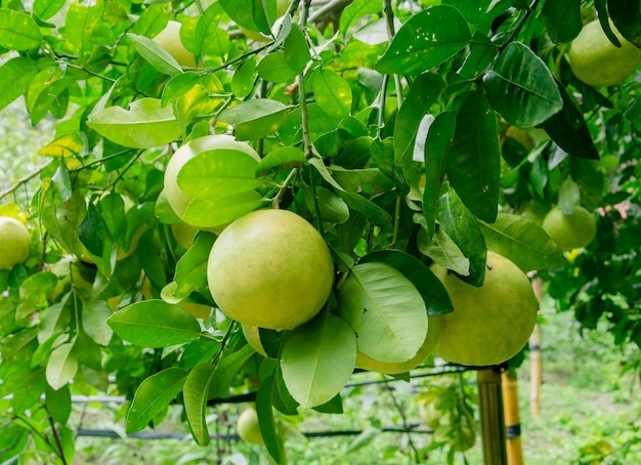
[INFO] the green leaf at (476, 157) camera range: 105 cm
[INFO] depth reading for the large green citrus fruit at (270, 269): 99 cm
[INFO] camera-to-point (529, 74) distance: 98 cm
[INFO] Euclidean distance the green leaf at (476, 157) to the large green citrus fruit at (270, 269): 26 cm
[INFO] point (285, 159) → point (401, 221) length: 18 cm
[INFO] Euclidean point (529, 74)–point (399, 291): 26 cm
